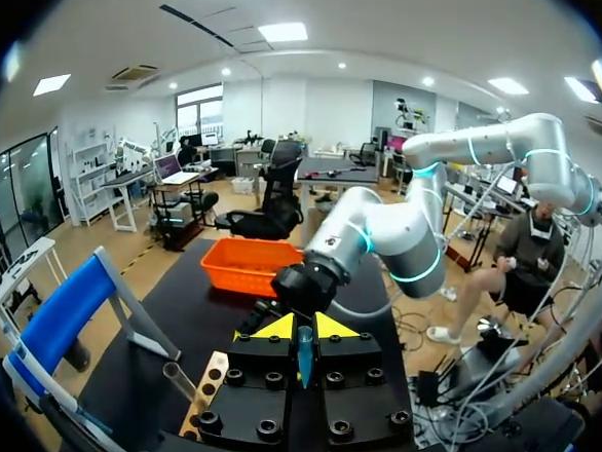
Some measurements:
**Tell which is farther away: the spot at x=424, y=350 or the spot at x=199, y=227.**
the spot at x=199, y=227

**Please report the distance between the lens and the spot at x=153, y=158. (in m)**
2.15 m

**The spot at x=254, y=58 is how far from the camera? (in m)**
2.97 m

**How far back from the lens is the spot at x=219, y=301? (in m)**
0.52 m

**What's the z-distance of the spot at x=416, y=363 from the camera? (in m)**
1.01 m

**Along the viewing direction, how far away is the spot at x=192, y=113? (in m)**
4.87 m

